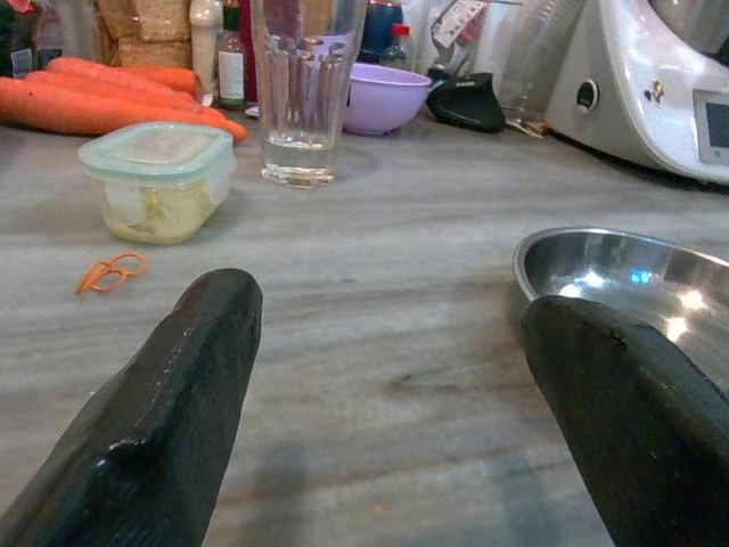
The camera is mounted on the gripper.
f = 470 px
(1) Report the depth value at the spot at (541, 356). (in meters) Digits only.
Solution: 0.099
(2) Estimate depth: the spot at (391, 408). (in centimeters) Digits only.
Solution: 16.7
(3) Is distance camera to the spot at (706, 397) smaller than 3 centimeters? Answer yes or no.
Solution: no
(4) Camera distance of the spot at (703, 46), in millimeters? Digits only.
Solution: 501
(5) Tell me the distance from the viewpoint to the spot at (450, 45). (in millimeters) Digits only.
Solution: 628
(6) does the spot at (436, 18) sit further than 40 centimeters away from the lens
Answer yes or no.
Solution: yes
